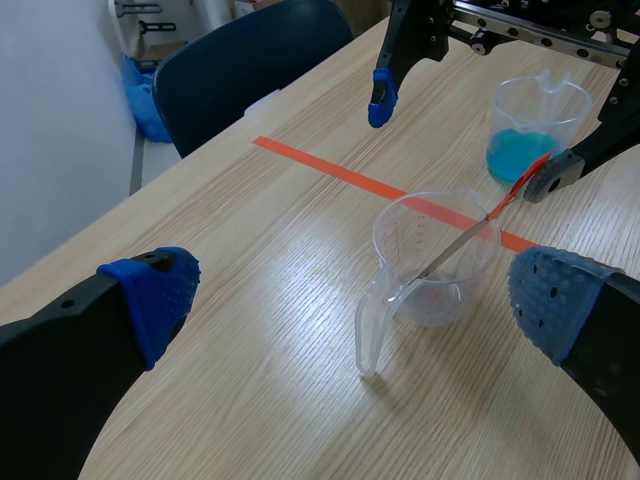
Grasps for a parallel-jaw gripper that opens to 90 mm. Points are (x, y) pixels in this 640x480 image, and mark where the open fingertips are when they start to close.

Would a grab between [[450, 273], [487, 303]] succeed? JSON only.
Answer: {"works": true}

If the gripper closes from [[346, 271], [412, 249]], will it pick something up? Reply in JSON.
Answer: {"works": true}

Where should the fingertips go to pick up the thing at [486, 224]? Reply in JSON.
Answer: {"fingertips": [[432, 278], [463, 312]]}

